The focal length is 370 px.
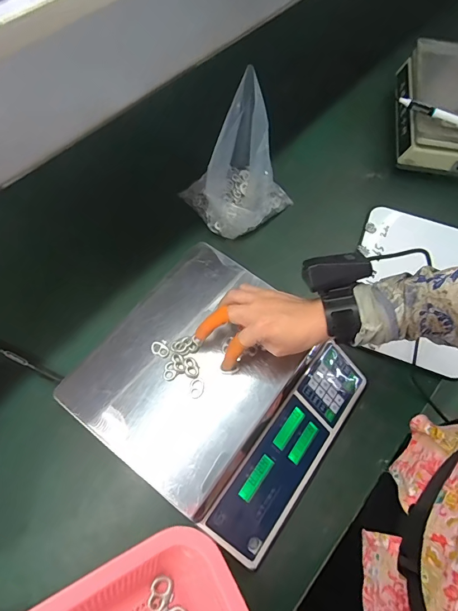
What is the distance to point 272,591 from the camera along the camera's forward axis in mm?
458

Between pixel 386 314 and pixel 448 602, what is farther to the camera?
pixel 386 314

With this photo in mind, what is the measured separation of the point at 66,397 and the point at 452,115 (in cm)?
79.2

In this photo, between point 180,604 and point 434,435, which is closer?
point 180,604

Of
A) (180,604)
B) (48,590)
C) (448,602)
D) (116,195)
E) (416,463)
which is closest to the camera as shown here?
(448,602)

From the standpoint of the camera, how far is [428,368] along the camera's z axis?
58.9cm

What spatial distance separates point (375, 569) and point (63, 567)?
0.352m

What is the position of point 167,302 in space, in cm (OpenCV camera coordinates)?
(-8.4, -0.3, 50.8)

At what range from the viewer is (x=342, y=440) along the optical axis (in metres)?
0.529

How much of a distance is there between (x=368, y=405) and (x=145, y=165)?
0.782 metres

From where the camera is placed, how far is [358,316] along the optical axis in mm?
400

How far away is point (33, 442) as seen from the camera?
54.0cm

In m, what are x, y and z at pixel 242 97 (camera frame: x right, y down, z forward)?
(0.017, -0.276, 0.497)

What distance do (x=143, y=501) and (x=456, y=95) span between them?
3.136 feet

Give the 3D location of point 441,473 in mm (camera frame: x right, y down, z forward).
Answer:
(198, 156, 349)

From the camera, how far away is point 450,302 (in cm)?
37.3

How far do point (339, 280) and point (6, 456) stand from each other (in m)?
0.513

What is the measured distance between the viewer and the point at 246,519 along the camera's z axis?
0.445 metres

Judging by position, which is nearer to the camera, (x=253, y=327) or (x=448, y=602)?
(x=448, y=602)

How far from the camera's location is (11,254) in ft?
2.693

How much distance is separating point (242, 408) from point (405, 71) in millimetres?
843

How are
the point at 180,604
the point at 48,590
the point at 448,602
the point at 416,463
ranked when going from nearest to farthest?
the point at 448,602
the point at 180,604
the point at 416,463
the point at 48,590

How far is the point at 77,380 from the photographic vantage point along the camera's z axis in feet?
1.515
